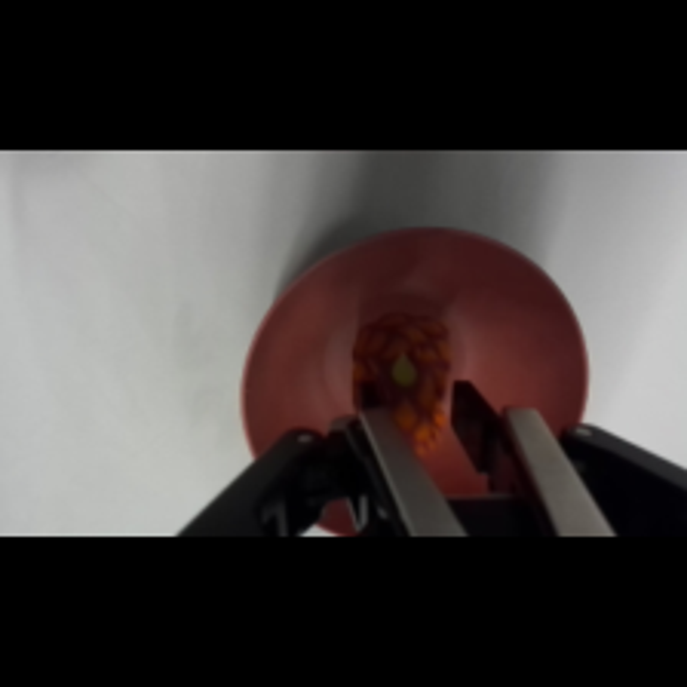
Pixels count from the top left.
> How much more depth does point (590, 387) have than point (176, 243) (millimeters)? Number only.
39
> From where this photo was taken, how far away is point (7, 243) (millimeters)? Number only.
214
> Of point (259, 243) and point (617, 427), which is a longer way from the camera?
point (617, 427)
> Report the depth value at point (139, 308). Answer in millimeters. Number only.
228
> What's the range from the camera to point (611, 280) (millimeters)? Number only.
235
